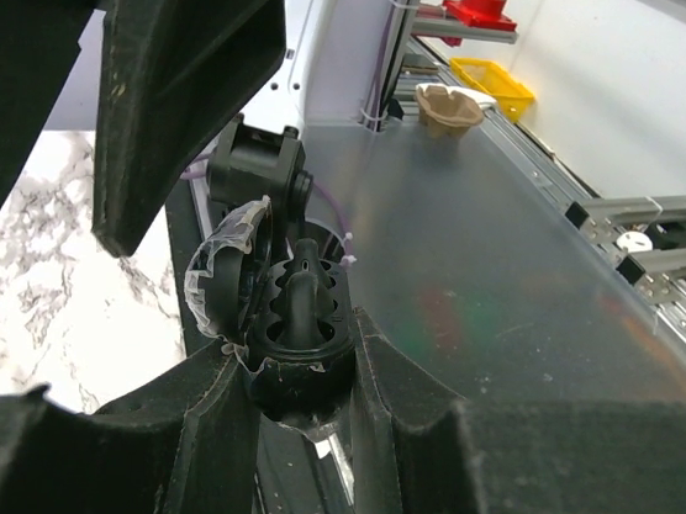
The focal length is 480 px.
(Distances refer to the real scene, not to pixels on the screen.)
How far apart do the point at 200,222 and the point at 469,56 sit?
108.58 inches

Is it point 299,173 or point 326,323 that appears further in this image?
point 299,173

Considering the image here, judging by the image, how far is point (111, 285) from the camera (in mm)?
439

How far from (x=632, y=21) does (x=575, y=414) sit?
248.7 cm

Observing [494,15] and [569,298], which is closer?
[569,298]

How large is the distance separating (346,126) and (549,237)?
0.340 m

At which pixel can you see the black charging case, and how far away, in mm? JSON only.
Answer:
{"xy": [299, 339], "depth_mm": 101}

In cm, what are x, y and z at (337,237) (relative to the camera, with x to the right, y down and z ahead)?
(-0.7, -2.3, 55.4)

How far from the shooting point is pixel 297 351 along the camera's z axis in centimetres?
9.7

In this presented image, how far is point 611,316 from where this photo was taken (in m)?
0.568

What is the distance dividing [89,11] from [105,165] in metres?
0.072

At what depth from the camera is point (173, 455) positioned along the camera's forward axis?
59mm

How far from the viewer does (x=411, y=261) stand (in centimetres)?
55.6

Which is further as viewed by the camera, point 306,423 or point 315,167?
point 315,167

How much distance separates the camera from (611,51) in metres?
2.090

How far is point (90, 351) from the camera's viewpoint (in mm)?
386

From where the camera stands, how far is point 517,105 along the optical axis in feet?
8.295

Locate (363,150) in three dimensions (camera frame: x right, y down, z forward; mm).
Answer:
(29, -155, 710)
